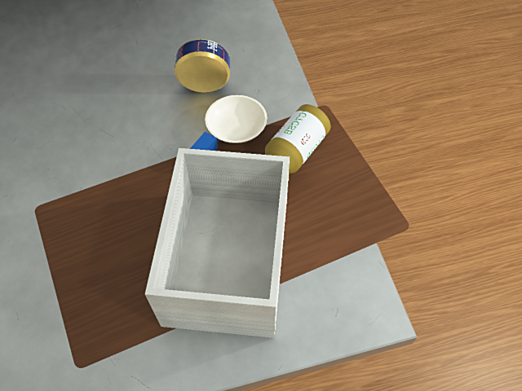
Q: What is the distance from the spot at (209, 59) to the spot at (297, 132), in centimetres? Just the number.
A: 18
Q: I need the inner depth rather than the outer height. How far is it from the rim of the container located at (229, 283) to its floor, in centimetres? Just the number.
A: 10
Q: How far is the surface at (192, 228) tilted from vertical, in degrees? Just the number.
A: 90
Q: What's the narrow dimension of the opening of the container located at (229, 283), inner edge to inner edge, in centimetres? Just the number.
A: 12
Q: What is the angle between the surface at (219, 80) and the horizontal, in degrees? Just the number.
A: 89
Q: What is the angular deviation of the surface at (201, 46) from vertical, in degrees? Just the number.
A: 86
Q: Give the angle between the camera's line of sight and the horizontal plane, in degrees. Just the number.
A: 58
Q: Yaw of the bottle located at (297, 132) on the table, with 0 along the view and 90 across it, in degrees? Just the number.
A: 35
